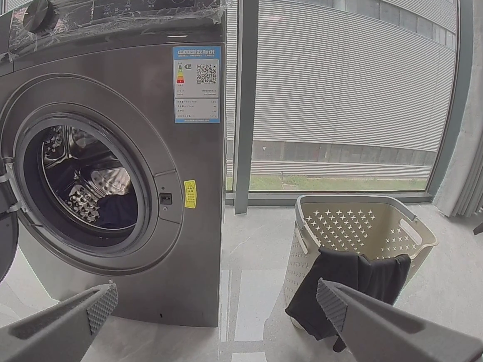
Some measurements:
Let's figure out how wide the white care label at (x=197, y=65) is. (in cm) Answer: 6.4
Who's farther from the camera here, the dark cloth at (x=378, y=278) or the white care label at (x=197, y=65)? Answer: dark cloth
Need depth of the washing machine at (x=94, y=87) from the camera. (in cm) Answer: 29.8
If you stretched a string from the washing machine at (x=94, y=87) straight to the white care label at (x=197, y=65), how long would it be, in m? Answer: 0.166
